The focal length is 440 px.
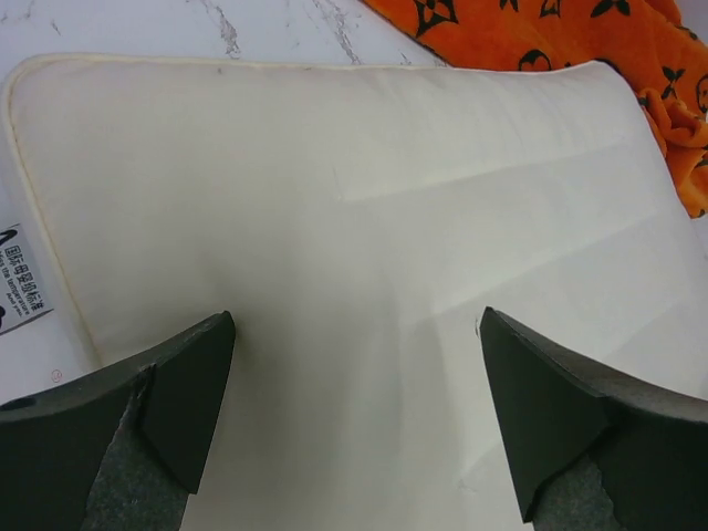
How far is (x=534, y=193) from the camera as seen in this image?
269 mm

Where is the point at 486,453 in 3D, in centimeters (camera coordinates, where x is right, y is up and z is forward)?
(5.7, -8.4, 19.5)

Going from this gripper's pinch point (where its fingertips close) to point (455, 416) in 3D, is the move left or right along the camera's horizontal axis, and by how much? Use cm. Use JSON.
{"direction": "right", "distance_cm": 4.4}

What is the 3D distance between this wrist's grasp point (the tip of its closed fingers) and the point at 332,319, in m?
0.027

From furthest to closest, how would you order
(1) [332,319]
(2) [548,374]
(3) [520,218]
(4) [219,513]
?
(3) [520,218]
(1) [332,319]
(4) [219,513]
(2) [548,374]

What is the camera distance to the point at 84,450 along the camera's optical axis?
70mm

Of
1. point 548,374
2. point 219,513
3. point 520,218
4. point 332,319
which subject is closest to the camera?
point 548,374

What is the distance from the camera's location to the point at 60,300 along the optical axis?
0.480 feet

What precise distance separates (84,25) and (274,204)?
0.171m

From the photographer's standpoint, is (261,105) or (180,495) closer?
(180,495)

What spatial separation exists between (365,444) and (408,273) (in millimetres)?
76

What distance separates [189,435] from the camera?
0.366 ft

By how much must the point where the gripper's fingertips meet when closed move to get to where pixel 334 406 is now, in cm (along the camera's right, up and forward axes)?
(-0.8, -3.5, 1.7)

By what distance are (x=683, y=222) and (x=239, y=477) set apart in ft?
1.303

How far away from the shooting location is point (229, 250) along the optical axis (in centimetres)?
16.5

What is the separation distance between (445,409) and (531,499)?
0.083 metres

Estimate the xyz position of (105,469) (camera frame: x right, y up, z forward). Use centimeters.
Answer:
(-4.5, -3.6, 7.6)

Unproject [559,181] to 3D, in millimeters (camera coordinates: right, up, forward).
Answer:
(133, 57, 287)

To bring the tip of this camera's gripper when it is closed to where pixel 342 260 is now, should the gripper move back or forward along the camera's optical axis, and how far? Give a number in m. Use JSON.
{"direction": "forward", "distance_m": 0.034}

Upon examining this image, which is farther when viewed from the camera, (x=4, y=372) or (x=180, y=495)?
(x=4, y=372)

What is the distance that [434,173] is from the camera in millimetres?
225

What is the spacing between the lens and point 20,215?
149 millimetres

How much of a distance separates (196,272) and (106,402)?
8.6 centimetres

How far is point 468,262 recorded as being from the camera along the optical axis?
0.222 metres

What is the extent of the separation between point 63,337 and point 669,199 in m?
0.442

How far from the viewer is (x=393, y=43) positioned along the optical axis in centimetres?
36.3

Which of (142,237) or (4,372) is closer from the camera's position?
(142,237)
